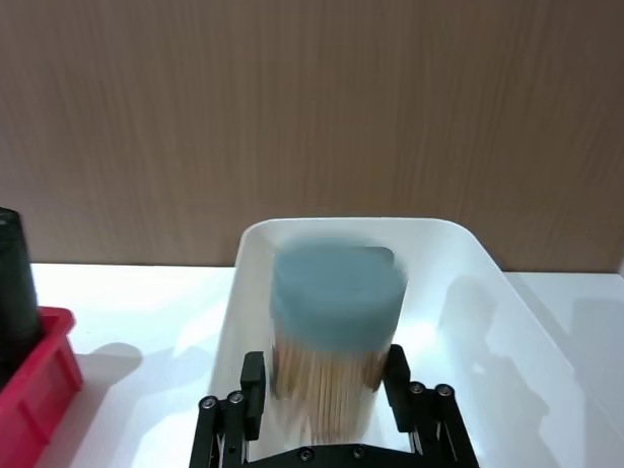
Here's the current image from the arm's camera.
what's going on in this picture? a black gripper is holding a tub of thin wooden-looking sticks with a blue-green lid over a white tray, with part of a red basket off to the left.
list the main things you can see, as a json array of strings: ["clear tub of thin sticks with a blue-green lid", "white tray", "black gripper", "red basket", "dark cylindrical object", "white tabletop", "brown wood-grain panel"]
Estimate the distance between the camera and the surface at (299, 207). 44.7 cm
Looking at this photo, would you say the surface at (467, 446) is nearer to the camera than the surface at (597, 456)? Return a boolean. true
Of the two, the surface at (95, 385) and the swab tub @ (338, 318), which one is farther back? the surface at (95, 385)
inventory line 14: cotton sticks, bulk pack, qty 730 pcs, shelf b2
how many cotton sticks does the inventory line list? 730 pcs
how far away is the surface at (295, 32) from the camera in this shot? 35.6 cm
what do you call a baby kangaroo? a joey
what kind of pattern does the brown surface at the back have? it has a fine, streaky wood grain running up and down.
